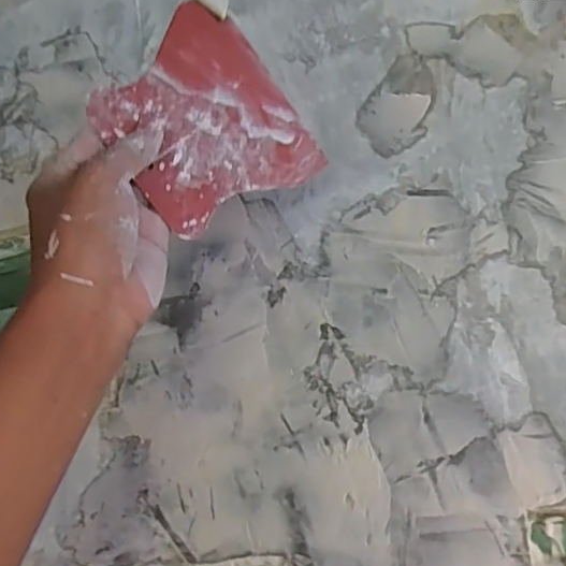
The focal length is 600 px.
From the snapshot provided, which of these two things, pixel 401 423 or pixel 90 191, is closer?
pixel 90 191

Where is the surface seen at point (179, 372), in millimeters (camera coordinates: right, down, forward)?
(-74, 64, 436)

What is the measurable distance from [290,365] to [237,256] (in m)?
0.091

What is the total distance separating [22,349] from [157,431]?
186 millimetres

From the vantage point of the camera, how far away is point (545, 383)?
1.201ft

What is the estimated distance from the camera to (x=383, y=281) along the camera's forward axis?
407mm

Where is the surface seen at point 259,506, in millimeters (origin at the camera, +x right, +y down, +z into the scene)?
(-16, 147, 399)

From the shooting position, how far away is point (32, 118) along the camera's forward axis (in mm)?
536

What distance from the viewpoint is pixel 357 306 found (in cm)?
41.0

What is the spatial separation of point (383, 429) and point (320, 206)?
160 mm

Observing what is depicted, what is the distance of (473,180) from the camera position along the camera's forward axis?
403 mm

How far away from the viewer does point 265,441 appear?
16.02 inches

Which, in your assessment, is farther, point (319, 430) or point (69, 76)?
point (69, 76)

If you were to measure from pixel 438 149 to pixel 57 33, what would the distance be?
36.5 centimetres

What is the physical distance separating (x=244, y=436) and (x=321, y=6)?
0.327 meters

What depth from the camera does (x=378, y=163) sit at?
0.427 metres

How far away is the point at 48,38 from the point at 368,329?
400mm

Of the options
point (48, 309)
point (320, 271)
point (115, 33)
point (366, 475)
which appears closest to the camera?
point (48, 309)

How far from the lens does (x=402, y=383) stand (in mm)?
390

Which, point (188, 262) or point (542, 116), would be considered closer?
point (542, 116)

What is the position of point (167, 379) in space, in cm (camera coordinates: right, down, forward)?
(-8.4, 7.0, 43.9)

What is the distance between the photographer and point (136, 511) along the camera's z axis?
423 mm

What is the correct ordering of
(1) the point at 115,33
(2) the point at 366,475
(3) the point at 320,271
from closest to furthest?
(2) the point at 366,475
(3) the point at 320,271
(1) the point at 115,33
